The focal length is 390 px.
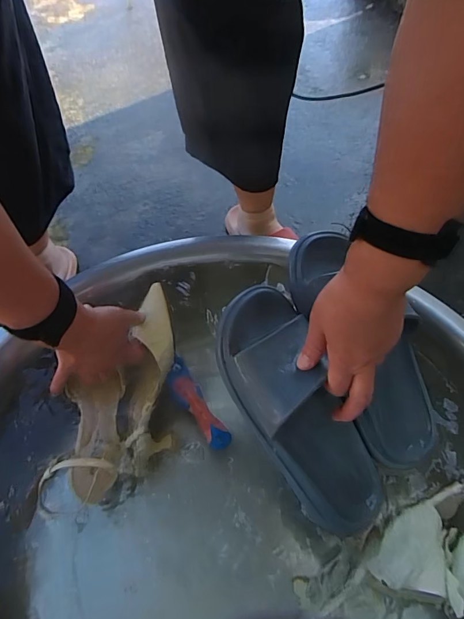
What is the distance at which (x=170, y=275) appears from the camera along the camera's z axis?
0.544 m

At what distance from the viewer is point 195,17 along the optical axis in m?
0.458

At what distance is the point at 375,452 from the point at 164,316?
0.291 metres

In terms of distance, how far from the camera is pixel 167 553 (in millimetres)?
433

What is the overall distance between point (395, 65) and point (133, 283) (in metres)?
0.404

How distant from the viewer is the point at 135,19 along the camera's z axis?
1.479 meters

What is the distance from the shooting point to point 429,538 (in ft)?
1.258

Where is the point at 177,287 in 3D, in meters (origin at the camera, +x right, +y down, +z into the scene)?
(-0.076, -0.030, 0.540)

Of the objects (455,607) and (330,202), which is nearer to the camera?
(455,607)

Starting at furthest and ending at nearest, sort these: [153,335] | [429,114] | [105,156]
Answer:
[105,156]
[153,335]
[429,114]

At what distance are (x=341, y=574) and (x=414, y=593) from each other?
66 millimetres

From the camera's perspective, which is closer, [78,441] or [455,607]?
[455,607]

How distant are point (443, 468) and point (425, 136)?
0.337m

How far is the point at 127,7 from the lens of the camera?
149.0 cm

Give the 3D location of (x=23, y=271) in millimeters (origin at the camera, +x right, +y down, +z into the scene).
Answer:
(-166, -30, 313)

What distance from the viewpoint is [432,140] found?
0.241m

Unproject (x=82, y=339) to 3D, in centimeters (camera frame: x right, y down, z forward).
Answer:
(-15.3, 3.1, 40.2)

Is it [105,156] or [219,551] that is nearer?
[219,551]

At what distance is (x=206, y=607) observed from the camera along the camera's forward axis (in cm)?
40.8

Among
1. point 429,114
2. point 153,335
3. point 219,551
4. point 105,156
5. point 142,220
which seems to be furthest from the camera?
point 105,156

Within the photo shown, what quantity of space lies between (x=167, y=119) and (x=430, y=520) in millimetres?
1023

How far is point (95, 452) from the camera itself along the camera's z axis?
456 millimetres

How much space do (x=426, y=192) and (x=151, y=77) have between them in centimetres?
115.2
